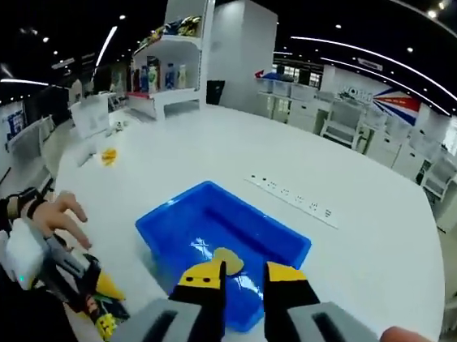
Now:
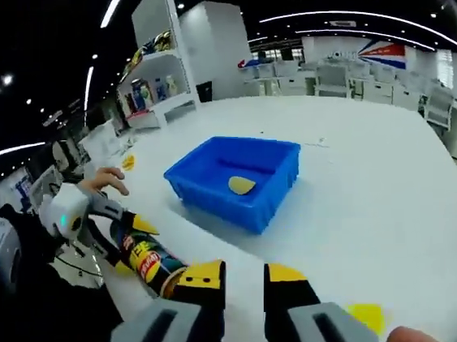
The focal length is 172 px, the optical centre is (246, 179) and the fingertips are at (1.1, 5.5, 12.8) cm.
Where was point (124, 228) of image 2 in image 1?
[86, 289]
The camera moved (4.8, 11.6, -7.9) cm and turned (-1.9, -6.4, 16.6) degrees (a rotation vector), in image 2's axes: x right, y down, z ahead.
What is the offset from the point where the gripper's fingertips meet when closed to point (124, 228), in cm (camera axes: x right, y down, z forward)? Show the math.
Same point in image 1: (86, 289)
Lens distortion: too large to triangulate
Estimated depth ≈ 22.6 cm
Right of the camera ≈ -20.5 cm
Down from the camera ≈ 8.3 cm
From the fingertips = (right, down, depth) − fingertips = (-20.5, 8.3, 22.6) − (1.1, 5.5, 12.8) = (-21.6, 2.8, 9.8) cm
Between the fingers? no
